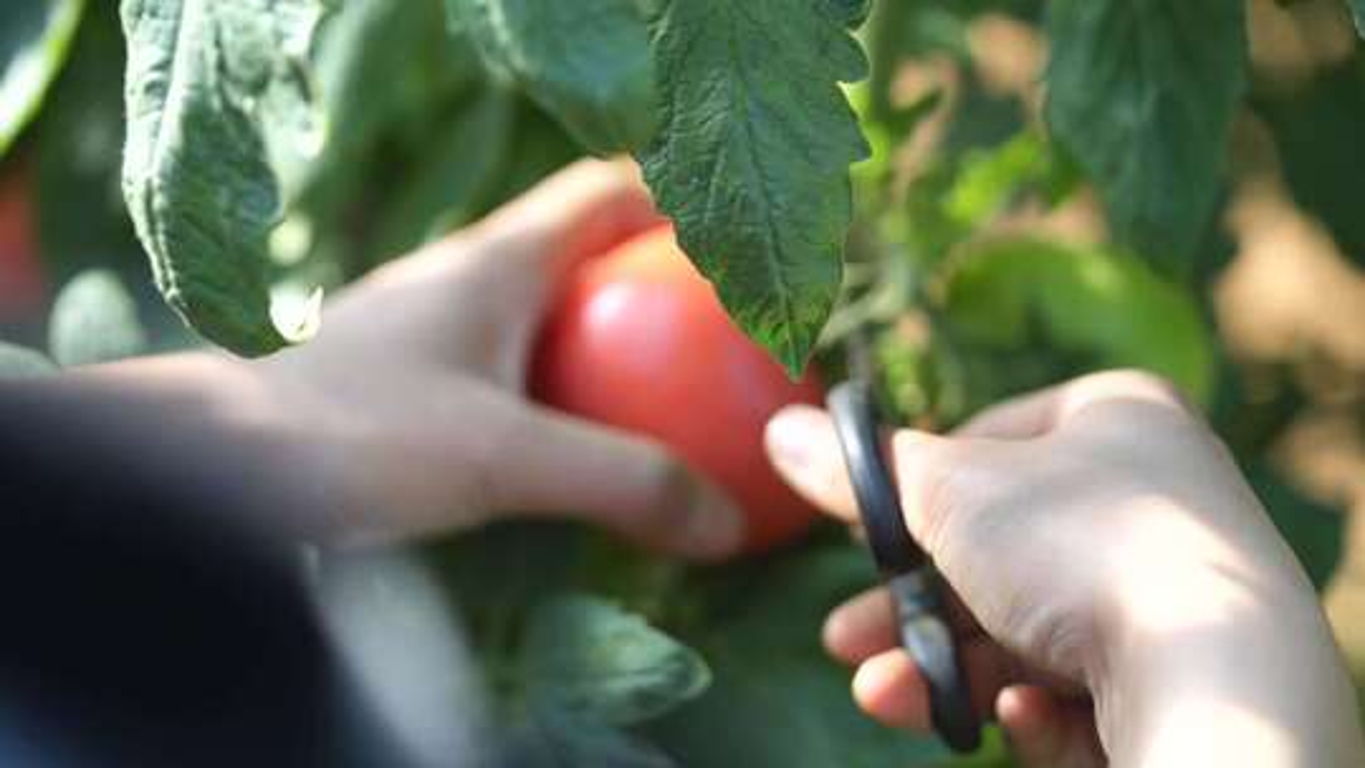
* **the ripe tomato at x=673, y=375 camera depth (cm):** 78.8
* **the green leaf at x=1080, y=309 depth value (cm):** 83.0
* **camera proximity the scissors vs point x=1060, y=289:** scissors
